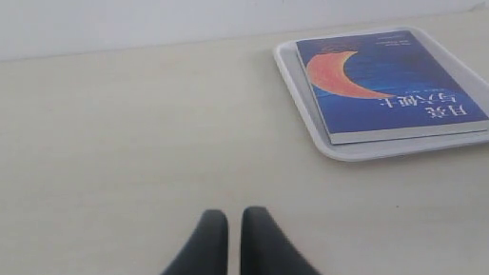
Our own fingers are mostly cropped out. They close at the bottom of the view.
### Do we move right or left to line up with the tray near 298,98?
I'm going with right.

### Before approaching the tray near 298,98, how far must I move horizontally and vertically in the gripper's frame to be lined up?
It's 2.6 inches right and 2.5 inches down.

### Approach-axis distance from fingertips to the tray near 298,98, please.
Approx. 15.1 inches.

